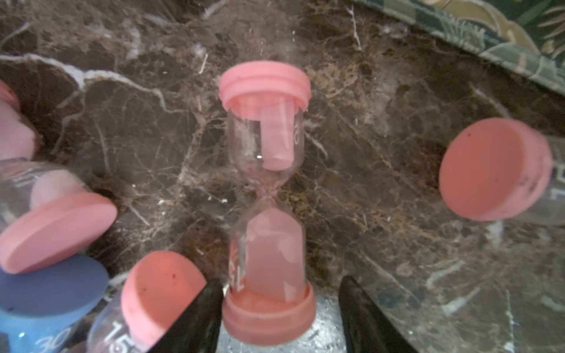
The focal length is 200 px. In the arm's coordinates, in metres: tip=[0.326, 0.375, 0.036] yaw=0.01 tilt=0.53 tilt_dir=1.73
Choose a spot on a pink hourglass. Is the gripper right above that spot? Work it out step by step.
Pink hourglass: pixel (263, 327)
Going straight down, the gripper lands at: (282, 288)
Gap right in the picture ≈ -0.005 m
Gap up in the picture ≈ -0.004 m
Picture right, in the arm's axes = (cos(yaw), sin(yaw)) = (cos(0.01), sin(0.01)) = (1.000, 0.010)
Picture up, in the arm's axes = (-sin(yaw), cos(yaw)) = (-0.010, 1.000)
Move = gap right · picture right + gap up · picture up = -0.005 · (1.000, 0.010) + (-0.004) · (-0.010, 1.000) = (-0.005, -0.004) m
Goal = tip + move = (0.326, 0.375) + (-0.005, -0.004) = (0.321, 0.371) m
Length of the move = √((-0.005)² + (-0.004)²) = 0.006 m
Lined up (within 0.02 m)? 0.006 < 0.02, so yes
